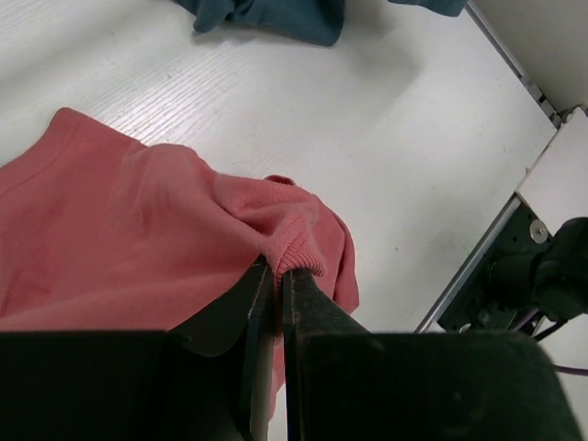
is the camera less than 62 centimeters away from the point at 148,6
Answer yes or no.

Yes

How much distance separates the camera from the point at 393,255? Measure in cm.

43.1 centimeters

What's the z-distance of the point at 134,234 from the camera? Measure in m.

0.303 meters

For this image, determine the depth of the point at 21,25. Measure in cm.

33.4 centimeters

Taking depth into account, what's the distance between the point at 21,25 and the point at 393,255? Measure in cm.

39.9 centimeters

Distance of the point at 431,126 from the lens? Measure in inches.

18.7 inches

